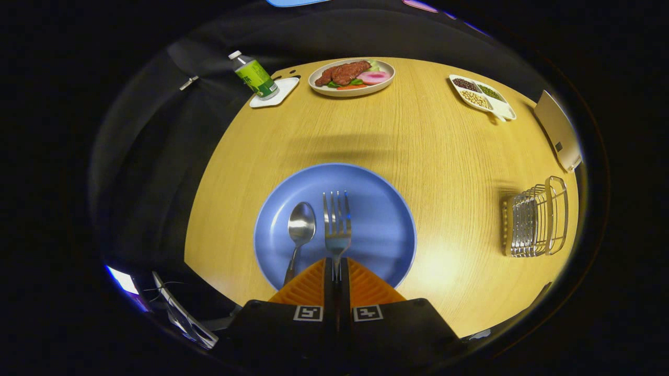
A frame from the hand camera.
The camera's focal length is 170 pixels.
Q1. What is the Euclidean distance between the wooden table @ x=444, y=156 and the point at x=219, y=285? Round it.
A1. 20 in

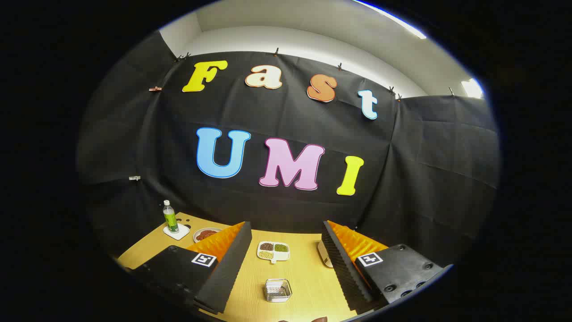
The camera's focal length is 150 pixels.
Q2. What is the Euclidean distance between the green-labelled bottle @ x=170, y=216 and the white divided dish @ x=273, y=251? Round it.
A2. 23 in

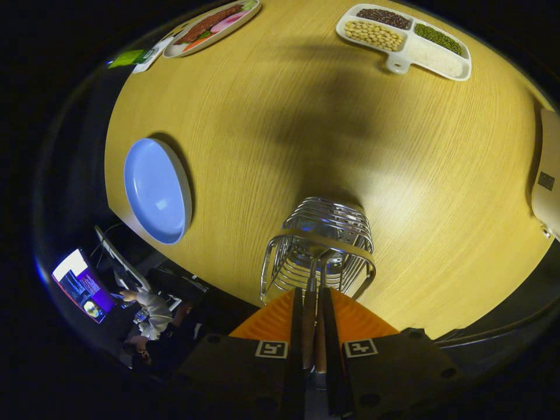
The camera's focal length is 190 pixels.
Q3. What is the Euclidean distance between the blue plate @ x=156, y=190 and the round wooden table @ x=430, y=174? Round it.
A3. 17 in

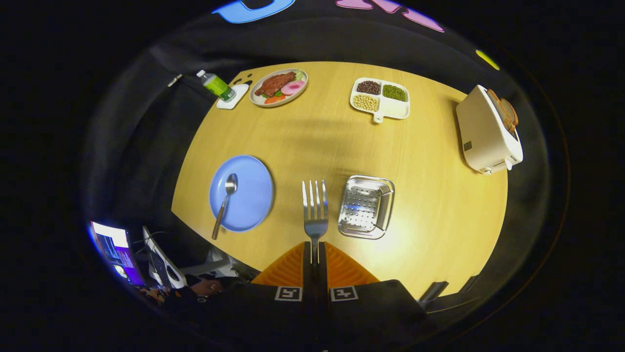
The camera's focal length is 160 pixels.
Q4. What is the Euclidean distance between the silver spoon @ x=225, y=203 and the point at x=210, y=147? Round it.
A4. 10 in

